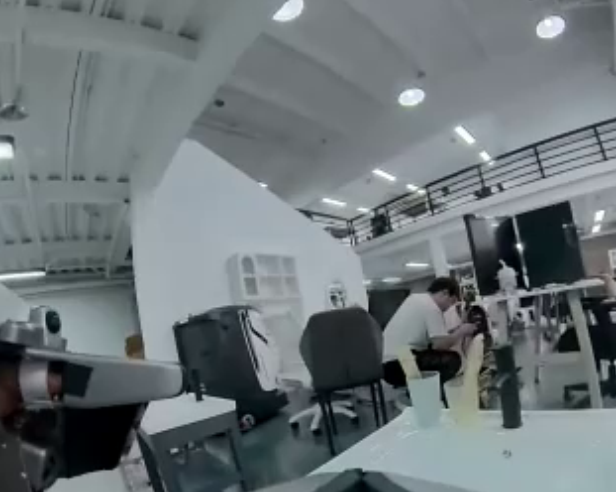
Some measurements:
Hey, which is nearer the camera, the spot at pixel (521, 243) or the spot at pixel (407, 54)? The spot at pixel (521, 243)
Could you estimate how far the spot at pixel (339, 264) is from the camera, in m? 5.25 m
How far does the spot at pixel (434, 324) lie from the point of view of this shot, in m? 1.71 m
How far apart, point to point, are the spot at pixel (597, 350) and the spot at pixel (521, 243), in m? 0.74 m
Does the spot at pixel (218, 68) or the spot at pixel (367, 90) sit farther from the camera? The spot at pixel (367, 90)
